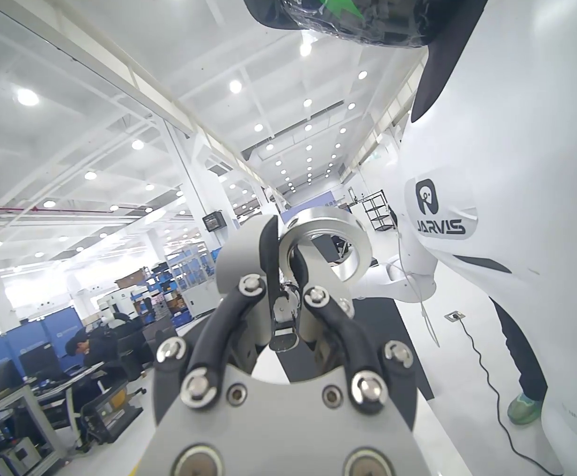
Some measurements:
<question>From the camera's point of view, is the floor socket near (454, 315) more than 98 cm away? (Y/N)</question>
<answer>Y</answer>
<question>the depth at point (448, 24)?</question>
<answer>It's 17.9 cm away.</answer>
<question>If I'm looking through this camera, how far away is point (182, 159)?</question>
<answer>I'd estimate 410.0 cm.</answer>
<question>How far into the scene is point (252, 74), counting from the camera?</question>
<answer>Somewhere near 378.7 cm.</answer>
